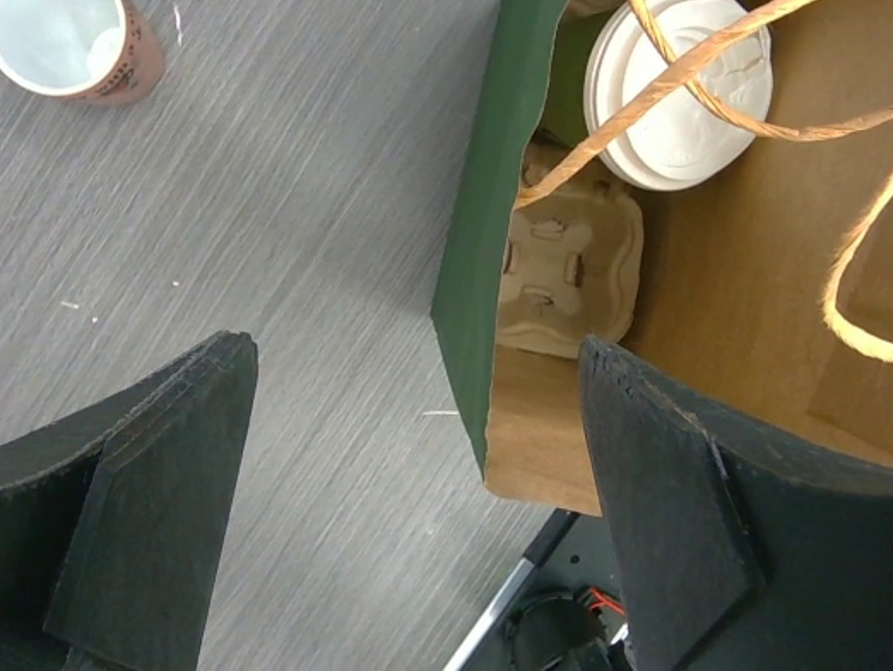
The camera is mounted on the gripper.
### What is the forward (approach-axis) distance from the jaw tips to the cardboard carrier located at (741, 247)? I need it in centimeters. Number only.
10.5

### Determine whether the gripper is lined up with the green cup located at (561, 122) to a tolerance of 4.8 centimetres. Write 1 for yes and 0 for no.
0

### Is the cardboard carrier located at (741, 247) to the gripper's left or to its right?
right

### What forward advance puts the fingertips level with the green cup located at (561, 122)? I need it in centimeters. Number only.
19.2

